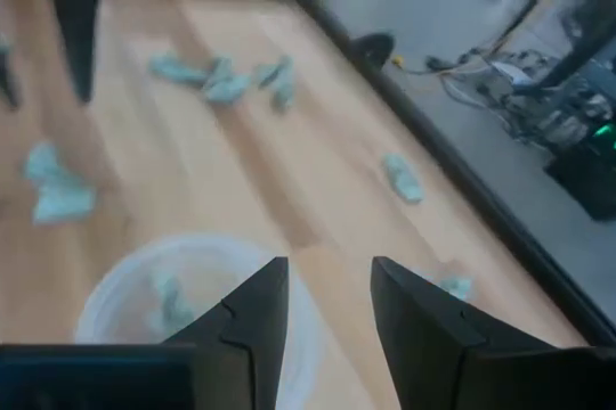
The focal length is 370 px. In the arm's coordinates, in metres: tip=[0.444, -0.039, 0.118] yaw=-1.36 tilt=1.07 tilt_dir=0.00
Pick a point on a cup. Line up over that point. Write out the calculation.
Cup: at (185, 298)
Where the gripper would land: (231, 377)
Offset right in the picture: about -0.034 m
Offset up in the picture: about 0.043 m
Picture right, in the arm's axes = (cos(yaw), sin(yaw)) = (cos(-1.36), sin(-1.36)) = (0.209, -0.978)
Picture up, in the arm's axes = (-sin(yaw), cos(yaw)) = (0.978, 0.209)
Move = offset right * picture right + offset up * picture up = -0.034 * (0.209, -0.978) + 0.043 * (0.978, 0.209) = (0.035, 0.042) m
New position = tip + move = (0.444, -0.039) + (0.035, 0.042) = (0.479, 0.003) m
Distance to move = sqrt(0.035^2 + 0.042^2) = 0.055 m
Lined up to begin with (within 0.02 m)? 0.055 >= 0.02, so no
